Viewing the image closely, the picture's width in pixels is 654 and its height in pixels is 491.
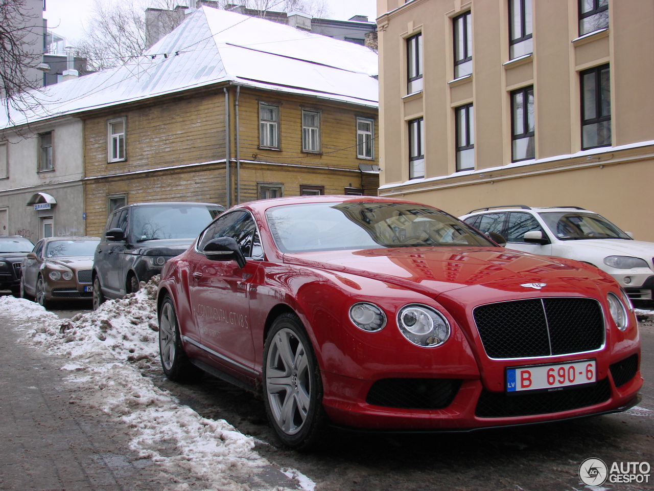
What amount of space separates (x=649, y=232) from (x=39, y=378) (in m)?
13.9

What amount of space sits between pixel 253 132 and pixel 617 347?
24157mm

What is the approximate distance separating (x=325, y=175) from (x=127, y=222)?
1925 centimetres

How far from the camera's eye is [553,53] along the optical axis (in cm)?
1756

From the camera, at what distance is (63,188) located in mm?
32250

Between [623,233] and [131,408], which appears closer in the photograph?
[131,408]

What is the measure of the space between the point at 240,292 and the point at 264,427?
34.9 inches

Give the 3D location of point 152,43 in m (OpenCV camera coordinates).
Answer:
(-11.66, -13.46, 42.88)

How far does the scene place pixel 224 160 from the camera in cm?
2575

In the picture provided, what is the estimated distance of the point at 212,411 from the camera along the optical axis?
14.9 feet

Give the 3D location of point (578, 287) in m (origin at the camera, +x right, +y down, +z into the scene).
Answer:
(1.33, 0.22, 3.41)

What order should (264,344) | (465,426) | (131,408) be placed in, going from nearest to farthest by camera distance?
(465,426) → (264,344) → (131,408)

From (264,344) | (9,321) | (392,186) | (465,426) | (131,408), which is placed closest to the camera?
(465,426)

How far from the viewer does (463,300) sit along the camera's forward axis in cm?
314

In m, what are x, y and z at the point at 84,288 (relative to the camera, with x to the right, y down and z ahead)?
(-4.93, 0.88, 13.07)

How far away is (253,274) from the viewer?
13.8 ft

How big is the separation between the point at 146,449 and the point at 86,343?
12.4 feet

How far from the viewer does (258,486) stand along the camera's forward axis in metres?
2.99

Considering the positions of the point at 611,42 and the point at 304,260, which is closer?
the point at 304,260

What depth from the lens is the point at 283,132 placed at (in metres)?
27.7

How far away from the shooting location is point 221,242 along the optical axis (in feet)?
14.5

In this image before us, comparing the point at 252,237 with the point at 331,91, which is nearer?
the point at 252,237

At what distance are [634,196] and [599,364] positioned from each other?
1368cm
